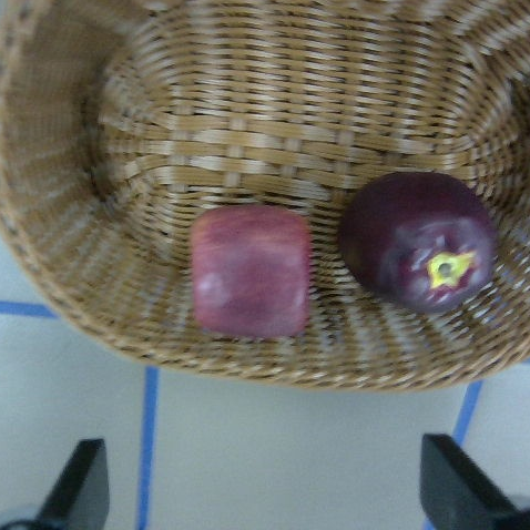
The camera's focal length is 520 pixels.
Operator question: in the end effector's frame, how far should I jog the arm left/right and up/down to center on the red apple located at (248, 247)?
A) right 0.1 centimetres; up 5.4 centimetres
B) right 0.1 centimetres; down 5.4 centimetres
A)
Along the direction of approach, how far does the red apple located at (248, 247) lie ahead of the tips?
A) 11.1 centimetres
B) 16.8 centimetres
A)
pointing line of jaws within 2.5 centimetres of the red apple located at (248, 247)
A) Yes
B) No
B)
